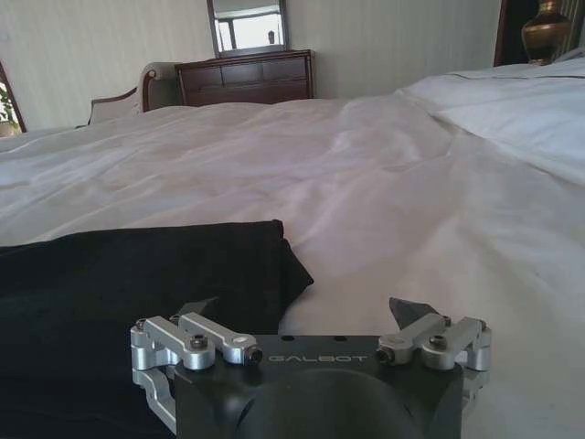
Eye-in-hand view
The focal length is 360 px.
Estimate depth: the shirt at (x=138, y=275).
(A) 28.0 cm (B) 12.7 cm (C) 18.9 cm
A
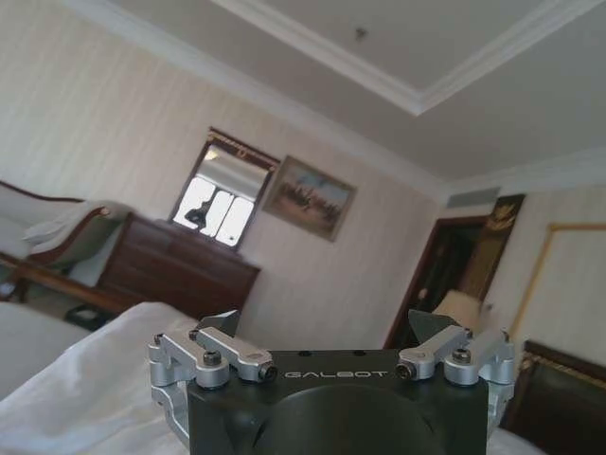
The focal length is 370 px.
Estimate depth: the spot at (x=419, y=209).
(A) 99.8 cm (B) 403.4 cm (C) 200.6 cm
B
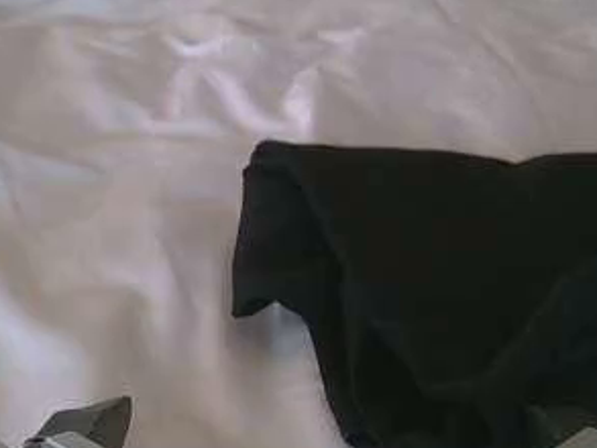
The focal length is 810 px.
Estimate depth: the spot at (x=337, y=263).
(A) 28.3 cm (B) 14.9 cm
A
